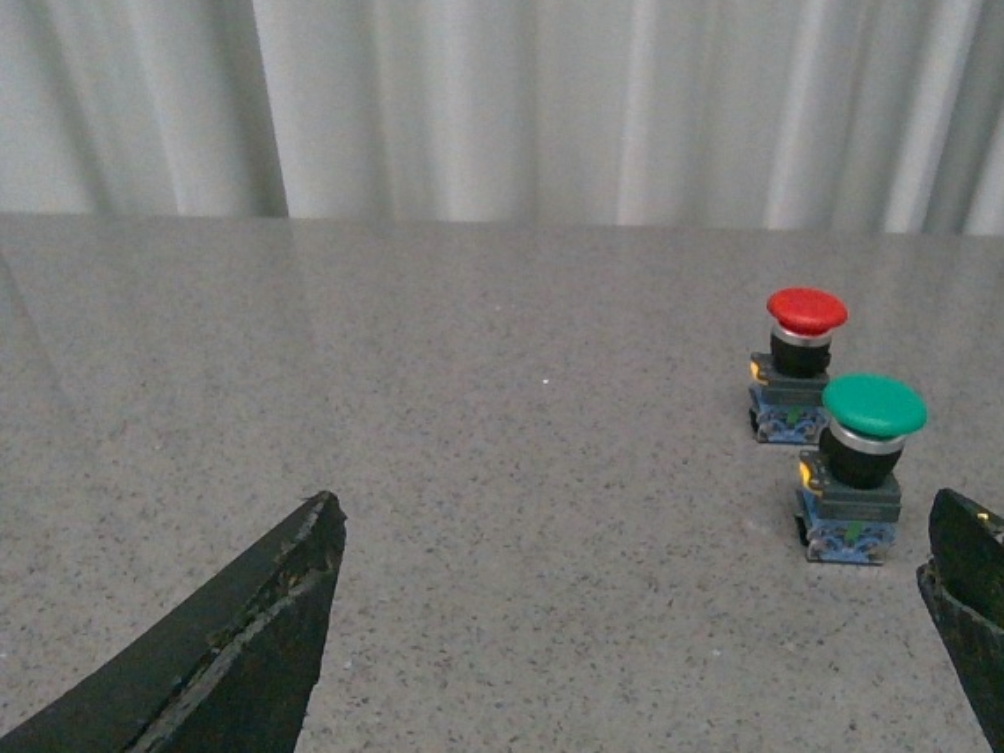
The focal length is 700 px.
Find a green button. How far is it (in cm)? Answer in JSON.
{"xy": [873, 405], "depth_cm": 26.5}
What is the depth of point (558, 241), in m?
0.620
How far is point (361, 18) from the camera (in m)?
0.605
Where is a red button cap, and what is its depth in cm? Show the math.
Location: (806, 310)
Opposite edges: (769, 311), (846, 311)
Span in pixels = 846 − 769 = 77 px
Actual span ≈ 3.6 cm
Distance = focal length × actual span ÷ span in pixels = 700 × 3.6 ÷ 77 = 32.7 cm
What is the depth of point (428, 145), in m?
0.653
